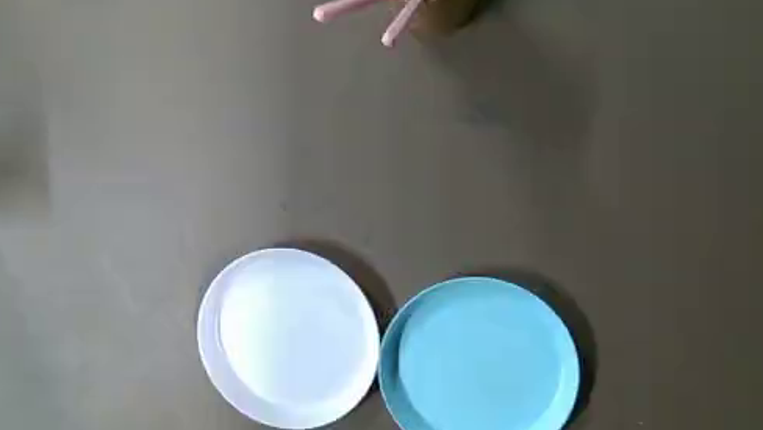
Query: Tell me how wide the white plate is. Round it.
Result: 18 cm
